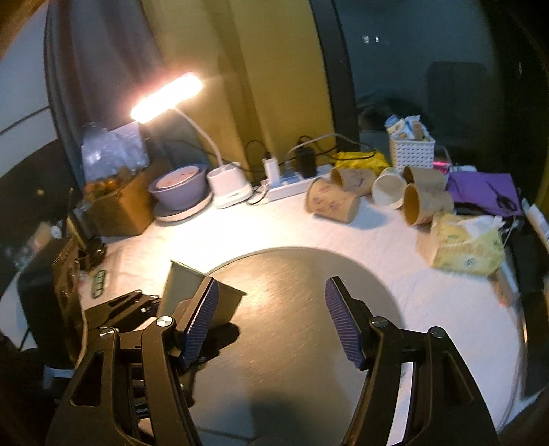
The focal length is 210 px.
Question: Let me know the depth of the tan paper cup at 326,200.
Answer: Approximately 35.3 cm

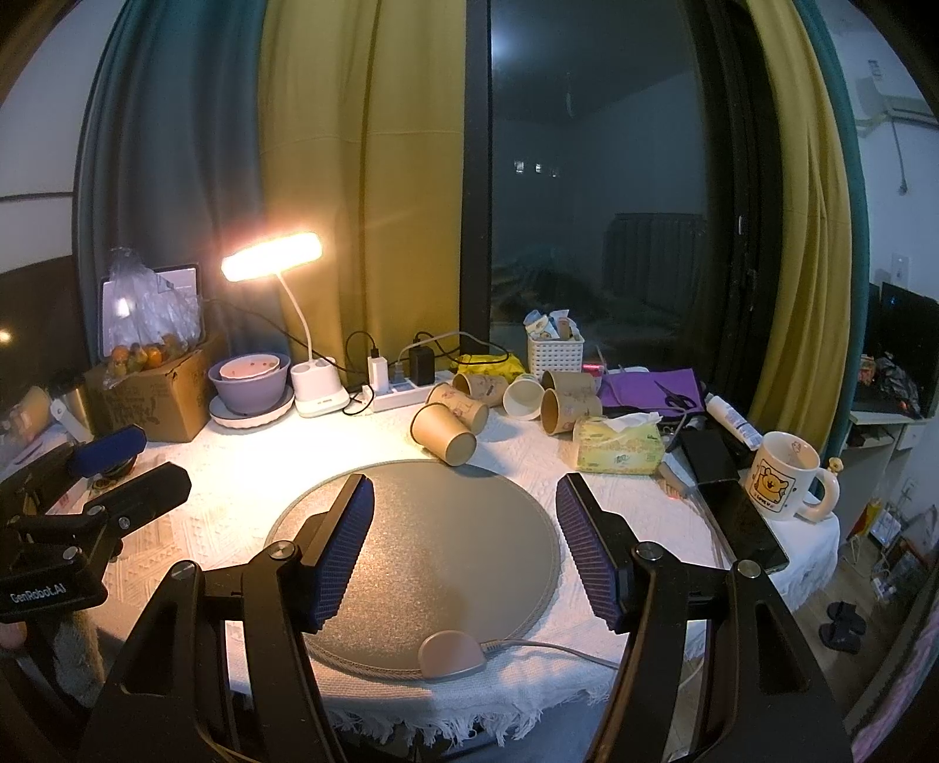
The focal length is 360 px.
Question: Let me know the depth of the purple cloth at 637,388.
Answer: Approximately 61.4 cm

